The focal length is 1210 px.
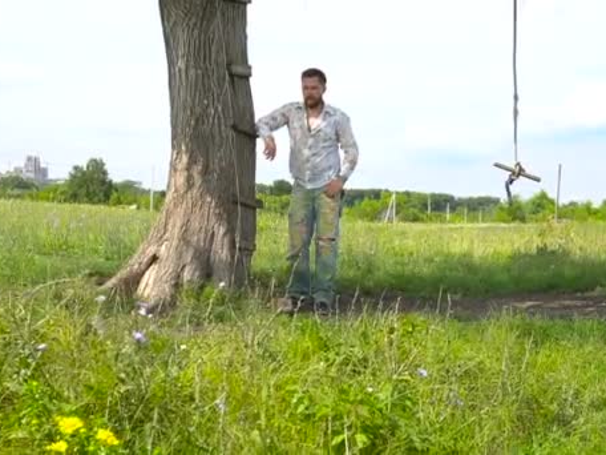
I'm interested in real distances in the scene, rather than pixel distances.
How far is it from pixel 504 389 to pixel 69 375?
205cm

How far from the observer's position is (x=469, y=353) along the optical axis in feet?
20.7

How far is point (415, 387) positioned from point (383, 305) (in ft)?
14.4

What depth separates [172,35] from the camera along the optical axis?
28.9 feet

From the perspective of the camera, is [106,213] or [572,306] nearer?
[572,306]

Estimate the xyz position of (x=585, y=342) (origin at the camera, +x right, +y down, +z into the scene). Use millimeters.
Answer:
(1739, 708, 7464)

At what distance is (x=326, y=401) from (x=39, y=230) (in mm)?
9140

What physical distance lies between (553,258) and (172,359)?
31.1ft

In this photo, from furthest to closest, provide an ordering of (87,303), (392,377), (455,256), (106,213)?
(106,213), (455,256), (87,303), (392,377)

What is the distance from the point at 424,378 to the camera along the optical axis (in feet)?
17.6

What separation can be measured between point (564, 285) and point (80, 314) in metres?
7.13

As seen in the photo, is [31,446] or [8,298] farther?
[8,298]

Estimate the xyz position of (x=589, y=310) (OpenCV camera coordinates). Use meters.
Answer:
(2.40, 0.70, 10.15)

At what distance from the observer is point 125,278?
8663 mm

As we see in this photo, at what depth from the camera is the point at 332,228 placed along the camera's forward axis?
922 centimetres

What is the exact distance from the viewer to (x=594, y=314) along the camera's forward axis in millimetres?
9794

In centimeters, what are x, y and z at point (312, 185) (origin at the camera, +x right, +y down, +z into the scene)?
(8, -32, 922)

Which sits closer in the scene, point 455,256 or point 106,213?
point 455,256

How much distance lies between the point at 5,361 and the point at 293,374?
132 centimetres

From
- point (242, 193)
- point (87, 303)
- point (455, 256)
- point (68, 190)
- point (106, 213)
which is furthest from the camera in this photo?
point (68, 190)

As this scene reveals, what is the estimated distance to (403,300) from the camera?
10.2m

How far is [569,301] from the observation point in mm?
10912

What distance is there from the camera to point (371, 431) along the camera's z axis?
14.9 feet
